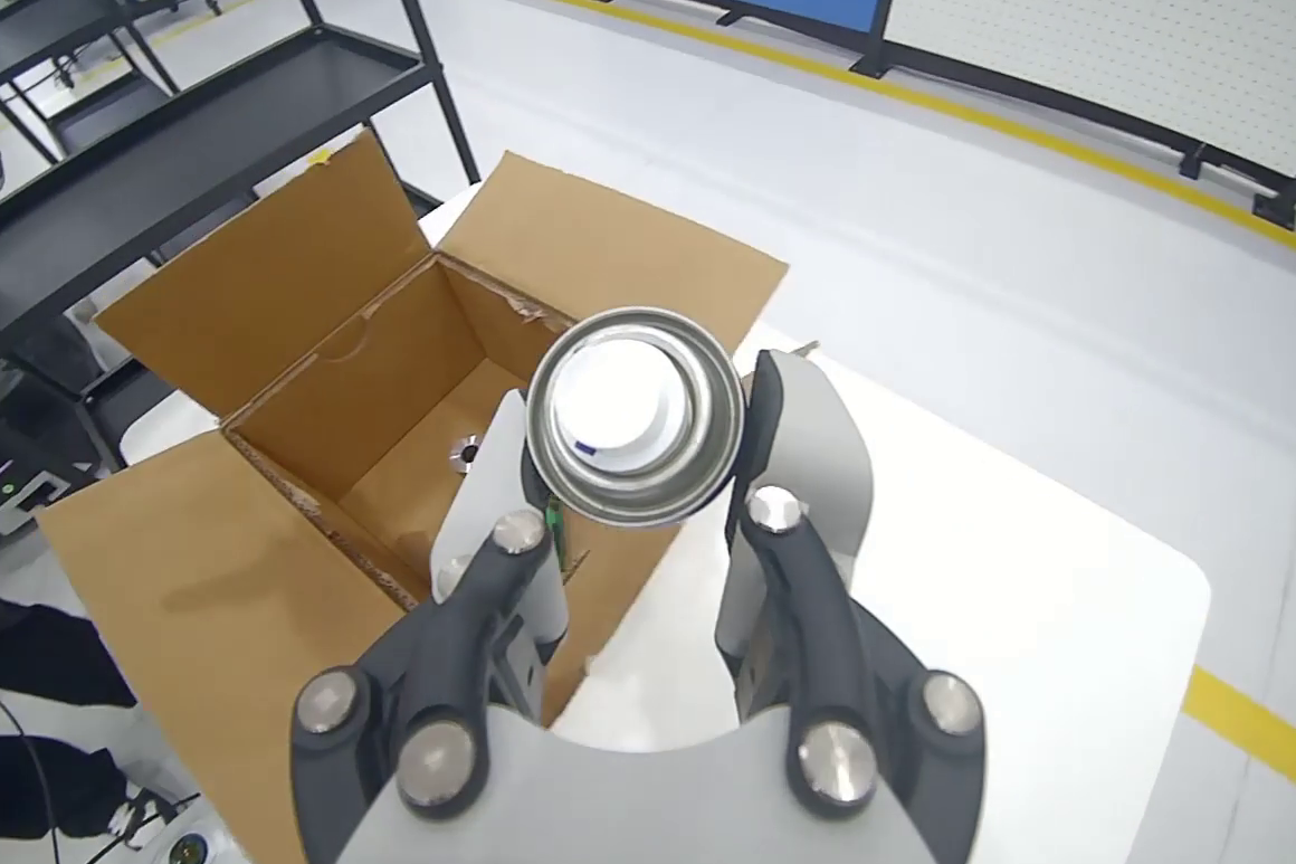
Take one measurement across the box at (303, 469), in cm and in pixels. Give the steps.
Physical size ≈ 44.8 cm
Edges: (130, 683), (548, 169)
Size in pixels = sqrt((548 - 130)^2 + (683 - 169)^2) = 663 px
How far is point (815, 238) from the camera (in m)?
1.560
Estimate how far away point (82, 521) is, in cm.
30.8
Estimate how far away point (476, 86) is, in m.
2.115
